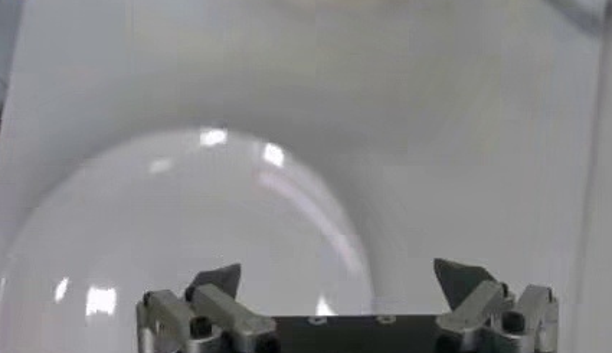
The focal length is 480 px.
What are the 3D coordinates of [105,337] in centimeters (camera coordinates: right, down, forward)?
(-17.4, 14.0, 42.0)

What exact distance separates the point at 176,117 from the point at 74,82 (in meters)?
0.092

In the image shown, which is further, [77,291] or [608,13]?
[608,13]

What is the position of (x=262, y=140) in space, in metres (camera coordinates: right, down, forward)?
(-0.039, -0.033, 0.430)

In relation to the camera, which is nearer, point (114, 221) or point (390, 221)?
point (114, 221)

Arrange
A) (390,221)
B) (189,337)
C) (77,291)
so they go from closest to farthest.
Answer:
(189,337) < (77,291) < (390,221)

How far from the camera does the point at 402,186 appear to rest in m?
0.478

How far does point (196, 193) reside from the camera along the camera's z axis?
1.414 ft

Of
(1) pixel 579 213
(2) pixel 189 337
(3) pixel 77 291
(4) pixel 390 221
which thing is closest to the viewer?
(2) pixel 189 337

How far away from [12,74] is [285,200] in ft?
0.859

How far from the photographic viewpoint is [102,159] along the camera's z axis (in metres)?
0.402

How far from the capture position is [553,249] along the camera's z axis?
51.2 cm

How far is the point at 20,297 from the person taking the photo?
394 millimetres

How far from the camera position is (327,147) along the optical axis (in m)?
0.464

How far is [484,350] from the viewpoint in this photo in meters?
0.150

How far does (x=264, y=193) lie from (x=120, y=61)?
0.176 meters

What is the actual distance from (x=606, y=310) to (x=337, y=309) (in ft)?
1.032

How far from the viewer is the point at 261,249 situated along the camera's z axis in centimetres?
44.5

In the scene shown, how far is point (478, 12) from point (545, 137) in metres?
0.154

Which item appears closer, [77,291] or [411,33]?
[77,291]

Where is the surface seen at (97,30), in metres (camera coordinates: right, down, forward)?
(-0.186, -0.130, 0.423)

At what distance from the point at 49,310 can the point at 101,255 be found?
59mm

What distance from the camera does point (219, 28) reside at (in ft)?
1.456
